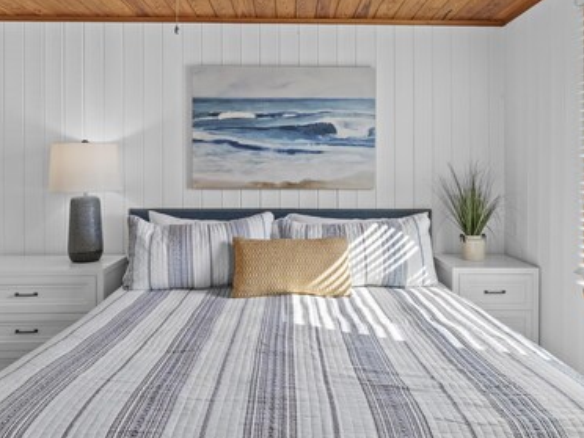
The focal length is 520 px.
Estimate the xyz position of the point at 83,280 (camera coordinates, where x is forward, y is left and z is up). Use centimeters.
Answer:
(294, 115, -33)

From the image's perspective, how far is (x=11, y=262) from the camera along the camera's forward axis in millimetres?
3141

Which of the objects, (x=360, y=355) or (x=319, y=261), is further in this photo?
(x=319, y=261)

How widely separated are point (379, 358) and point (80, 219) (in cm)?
204

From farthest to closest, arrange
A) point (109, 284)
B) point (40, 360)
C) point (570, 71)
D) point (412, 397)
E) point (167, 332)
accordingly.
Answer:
point (109, 284)
point (570, 71)
point (167, 332)
point (40, 360)
point (412, 397)

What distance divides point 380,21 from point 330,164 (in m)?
0.98

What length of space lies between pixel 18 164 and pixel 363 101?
226 cm

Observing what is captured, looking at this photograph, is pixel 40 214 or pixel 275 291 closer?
pixel 275 291

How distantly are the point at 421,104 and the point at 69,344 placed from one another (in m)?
2.51

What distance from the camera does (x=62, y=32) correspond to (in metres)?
3.30

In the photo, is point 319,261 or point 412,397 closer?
point 412,397

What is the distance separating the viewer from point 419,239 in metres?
3.01

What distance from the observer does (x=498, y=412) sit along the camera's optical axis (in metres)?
1.37

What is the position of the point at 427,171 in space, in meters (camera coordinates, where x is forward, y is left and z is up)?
(3.42, -0.89, 0.31)

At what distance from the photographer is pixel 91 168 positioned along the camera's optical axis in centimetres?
301

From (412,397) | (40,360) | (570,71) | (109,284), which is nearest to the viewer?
(412,397)

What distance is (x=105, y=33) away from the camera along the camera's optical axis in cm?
330

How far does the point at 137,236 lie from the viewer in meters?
2.89

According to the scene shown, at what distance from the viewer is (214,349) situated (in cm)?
188

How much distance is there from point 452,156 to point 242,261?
5.32 feet

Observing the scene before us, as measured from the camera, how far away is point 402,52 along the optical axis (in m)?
3.36

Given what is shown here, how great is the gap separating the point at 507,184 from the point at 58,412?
2.90 meters

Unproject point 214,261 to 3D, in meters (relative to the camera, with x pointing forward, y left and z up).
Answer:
(2.84, 0.42, -0.22)
